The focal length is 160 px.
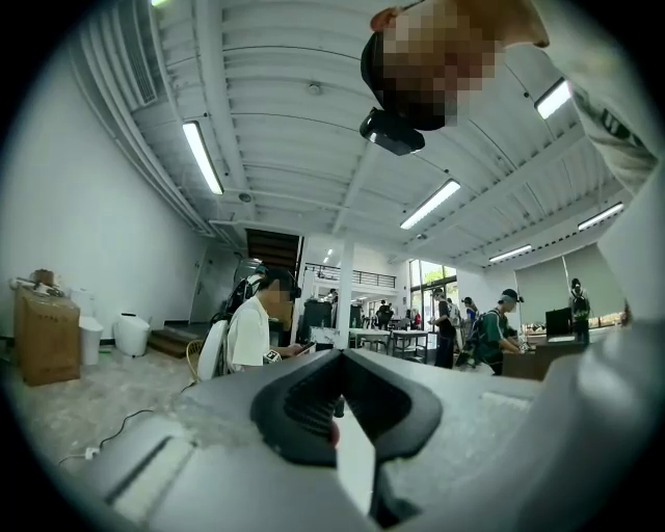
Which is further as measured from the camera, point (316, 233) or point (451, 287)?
point (451, 287)

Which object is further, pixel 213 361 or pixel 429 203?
pixel 429 203

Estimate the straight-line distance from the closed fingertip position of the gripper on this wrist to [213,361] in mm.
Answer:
886

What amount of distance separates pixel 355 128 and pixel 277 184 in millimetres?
1382

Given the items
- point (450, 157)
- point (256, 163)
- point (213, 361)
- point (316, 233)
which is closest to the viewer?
point (213, 361)

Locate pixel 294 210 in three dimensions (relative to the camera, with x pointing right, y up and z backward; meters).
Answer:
(-0.779, 1.089, -2.716)

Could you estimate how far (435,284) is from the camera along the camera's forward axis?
15.794 ft

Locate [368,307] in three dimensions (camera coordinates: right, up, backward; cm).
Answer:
(103.8, -124.6, -503.1)

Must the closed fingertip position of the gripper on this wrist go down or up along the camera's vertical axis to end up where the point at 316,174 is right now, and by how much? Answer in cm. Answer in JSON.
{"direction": "up", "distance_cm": 135.2}

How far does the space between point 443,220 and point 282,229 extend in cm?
307.0

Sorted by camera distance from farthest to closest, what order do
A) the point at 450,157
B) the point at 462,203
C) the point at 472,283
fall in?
the point at 472,283
the point at 462,203
the point at 450,157

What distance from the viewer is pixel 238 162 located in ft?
5.25

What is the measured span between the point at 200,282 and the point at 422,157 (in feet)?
16.58

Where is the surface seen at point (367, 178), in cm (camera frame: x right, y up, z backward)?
(41.1, 123.9, -191.9)

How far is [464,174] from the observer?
4.956 ft

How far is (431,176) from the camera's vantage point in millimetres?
1689

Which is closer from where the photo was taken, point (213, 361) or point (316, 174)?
point (213, 361)

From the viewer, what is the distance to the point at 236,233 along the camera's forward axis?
10.680ft

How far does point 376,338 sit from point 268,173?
3.22 m

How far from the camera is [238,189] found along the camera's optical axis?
1.92 metres

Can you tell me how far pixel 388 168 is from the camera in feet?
5.67

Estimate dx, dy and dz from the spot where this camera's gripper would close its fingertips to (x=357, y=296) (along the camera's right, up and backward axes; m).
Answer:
(0.669, -0.825, -4.846)

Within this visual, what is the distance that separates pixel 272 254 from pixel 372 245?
90.25 inches

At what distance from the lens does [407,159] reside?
154.0cm

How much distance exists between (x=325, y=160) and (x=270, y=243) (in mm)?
2256

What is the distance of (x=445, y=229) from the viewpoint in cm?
242.2

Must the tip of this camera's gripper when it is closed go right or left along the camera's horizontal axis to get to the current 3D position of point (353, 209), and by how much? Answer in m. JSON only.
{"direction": "right", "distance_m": 0.263}
